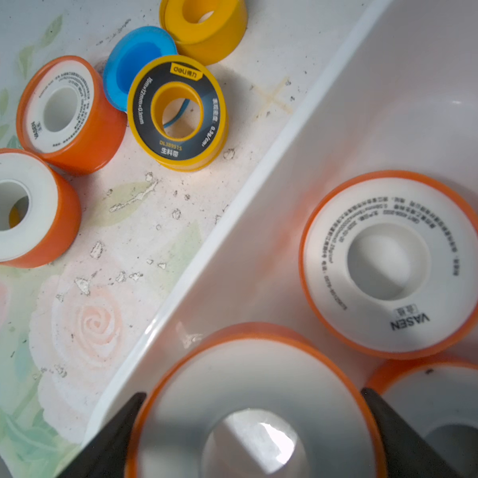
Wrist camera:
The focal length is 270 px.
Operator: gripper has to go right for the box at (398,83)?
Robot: Yes
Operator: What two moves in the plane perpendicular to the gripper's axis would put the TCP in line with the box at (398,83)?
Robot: 7.0 centimeters to the right; 9.6 centimeters up
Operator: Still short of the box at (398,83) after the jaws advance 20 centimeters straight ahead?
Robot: No
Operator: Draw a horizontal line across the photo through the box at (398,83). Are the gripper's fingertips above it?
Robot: No
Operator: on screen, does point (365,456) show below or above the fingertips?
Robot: Below
